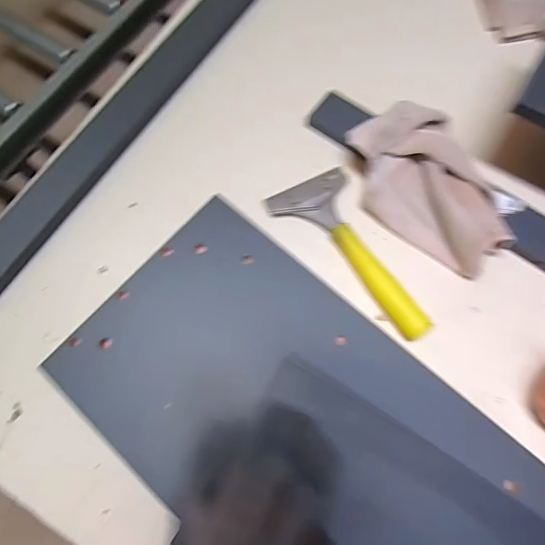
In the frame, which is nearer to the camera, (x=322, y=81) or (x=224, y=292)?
(x=224, y=292)

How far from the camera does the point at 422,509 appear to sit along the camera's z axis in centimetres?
33.6

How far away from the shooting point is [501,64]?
19.54 inches

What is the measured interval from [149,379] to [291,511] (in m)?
0.192

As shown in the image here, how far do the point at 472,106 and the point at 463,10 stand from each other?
5.79 inches

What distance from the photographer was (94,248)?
433 millimetres

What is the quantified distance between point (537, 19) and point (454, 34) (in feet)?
0.357

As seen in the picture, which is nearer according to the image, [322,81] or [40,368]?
[40,368]

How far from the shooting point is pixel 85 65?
105.4 cm

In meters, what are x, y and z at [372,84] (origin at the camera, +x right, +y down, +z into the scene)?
(0.130, -0.244, 0.498)

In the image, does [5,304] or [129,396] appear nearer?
[129,396]

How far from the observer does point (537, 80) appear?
1.200ft

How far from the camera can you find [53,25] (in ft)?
4.930

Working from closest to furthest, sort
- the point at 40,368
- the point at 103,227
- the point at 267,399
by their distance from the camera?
the point at 267,399 < the point at 40,368 < the point at 103,227

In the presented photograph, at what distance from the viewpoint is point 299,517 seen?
258 mm

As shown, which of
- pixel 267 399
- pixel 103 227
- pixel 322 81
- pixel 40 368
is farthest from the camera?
pixel 322 81

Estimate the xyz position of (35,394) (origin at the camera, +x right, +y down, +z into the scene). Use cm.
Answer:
(-24.3, 12.5, 39.3)

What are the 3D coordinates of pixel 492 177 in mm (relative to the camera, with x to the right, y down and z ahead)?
(267, -115, 465)

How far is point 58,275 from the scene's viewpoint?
1.389 feet

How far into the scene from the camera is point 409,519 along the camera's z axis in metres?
0.337

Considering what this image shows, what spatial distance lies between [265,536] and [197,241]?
0.907ft

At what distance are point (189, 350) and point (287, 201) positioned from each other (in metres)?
0.196

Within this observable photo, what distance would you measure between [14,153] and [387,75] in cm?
99.7
